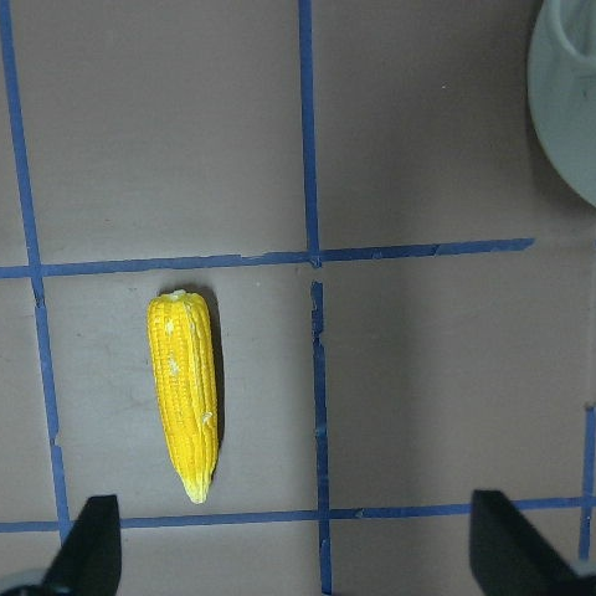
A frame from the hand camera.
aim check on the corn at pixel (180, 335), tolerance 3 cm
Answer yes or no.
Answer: No
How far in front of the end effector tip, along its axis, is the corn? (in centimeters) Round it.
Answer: 29 cm
